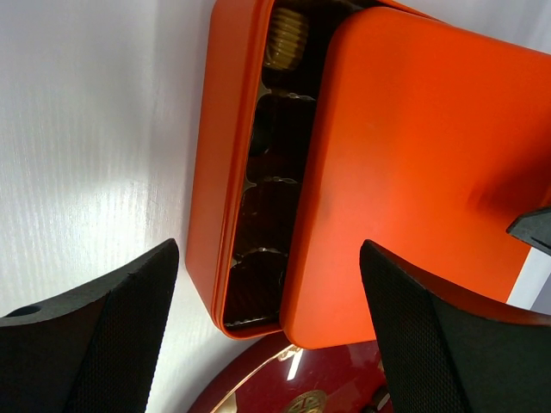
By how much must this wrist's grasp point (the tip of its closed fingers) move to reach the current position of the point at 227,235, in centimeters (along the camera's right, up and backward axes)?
(-1.9, 0.6, -0.8)

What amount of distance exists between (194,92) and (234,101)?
0.167 ft

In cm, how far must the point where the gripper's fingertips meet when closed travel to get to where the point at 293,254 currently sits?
3.0

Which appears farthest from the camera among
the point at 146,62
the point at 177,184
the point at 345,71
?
the point at 177,184

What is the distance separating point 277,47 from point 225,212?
0.268 feet

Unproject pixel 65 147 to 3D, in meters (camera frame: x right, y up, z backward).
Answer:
(-0.102, 0.030, -0.163)

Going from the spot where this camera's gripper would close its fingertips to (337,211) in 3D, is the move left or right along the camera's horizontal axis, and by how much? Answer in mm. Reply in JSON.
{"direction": "right", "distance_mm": 33}

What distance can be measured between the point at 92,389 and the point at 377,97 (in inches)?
5.85

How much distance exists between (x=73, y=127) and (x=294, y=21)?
0.117 meters

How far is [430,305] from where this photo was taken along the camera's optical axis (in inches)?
3.40

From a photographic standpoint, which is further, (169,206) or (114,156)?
(169,206)

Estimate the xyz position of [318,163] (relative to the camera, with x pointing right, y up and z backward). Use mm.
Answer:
(19, 20, -155)

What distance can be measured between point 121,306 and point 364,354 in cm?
34.7

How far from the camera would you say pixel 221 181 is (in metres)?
0.157

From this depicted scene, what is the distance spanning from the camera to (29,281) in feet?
0.587

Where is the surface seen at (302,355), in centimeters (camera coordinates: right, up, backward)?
(2.5, -14.0, -32.0)

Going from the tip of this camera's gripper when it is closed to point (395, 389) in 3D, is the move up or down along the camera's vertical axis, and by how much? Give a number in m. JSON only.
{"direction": "down", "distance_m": 0.042}

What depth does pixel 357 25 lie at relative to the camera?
0.455ft

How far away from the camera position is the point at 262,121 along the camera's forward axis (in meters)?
0.172

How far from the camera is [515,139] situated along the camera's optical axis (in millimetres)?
196

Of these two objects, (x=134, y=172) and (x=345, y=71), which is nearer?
(x=345, y=71)

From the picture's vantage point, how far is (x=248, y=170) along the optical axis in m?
0.174

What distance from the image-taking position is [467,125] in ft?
0.585

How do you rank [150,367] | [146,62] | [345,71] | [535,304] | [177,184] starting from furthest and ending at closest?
[535,304], [177,184], [146,62], [345,71], [150,367]

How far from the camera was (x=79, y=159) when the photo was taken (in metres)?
0.168

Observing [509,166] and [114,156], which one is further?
[509,166]
